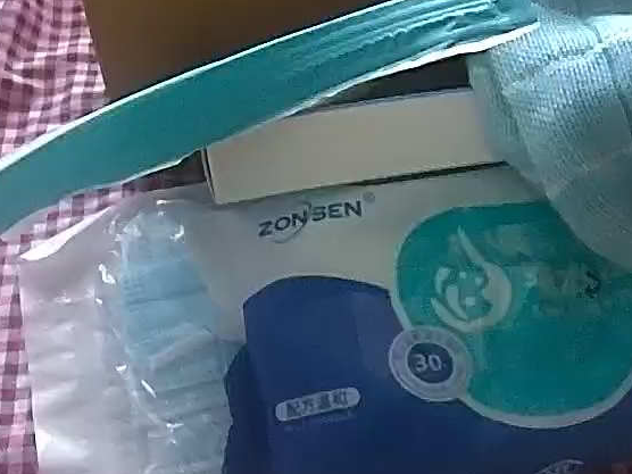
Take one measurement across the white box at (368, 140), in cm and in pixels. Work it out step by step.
Physical size ~ 6.8 cm
Edge pixels: (208, 165), (482, 124)
Apparent size = sqrt((482 - 208)**2 + (165 - 124)**2) = 277 px
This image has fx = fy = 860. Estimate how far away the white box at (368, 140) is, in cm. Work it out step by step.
Distance from the camera = focal length * physical size / apparent size = 860 * 6.8 / 277 = 21.1 cm
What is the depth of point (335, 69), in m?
0.135
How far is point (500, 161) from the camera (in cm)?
20.6
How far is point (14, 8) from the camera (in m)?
0.320
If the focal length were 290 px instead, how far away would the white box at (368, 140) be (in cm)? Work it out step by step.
Distance from the camera = focal length * physical size / apparent size = 290 * 6.8 / 277 = 7.1 cm
